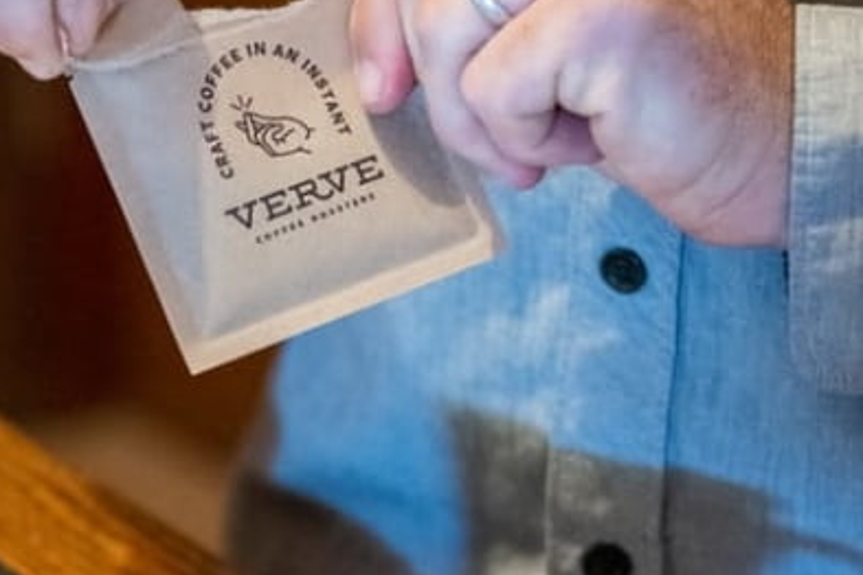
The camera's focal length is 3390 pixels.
Question: Where along the depth axis is the paper coffee packet, counting from the camera in centimetres? A rough figure will do. Digits only.
Answer: 83

